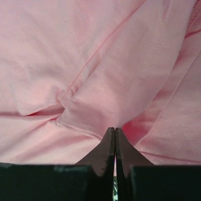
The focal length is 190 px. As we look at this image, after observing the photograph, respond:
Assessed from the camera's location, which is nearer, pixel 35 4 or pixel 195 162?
pixel 195 162

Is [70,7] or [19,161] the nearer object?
[70,7]

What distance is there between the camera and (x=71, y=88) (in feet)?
0.675

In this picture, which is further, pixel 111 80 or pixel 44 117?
pixel 44 117

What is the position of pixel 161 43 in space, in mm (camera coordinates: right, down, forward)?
(44, -41, 133)

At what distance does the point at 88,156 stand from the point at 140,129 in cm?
9.8

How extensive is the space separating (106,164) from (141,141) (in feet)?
0.367

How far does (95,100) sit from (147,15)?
8.3 cm

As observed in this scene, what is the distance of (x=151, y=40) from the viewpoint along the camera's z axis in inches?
5.35

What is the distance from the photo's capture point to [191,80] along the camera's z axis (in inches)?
5.61

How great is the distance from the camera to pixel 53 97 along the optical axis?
22.7 centimetres

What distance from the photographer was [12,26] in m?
0.217

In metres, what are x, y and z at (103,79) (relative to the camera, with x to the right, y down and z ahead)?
(0.003, -0.018, 0.164)

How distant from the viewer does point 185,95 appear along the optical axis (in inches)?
5.87

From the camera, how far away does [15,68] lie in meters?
0.243

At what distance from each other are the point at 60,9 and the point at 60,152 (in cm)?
17.9

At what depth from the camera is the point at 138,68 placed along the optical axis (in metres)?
0.149
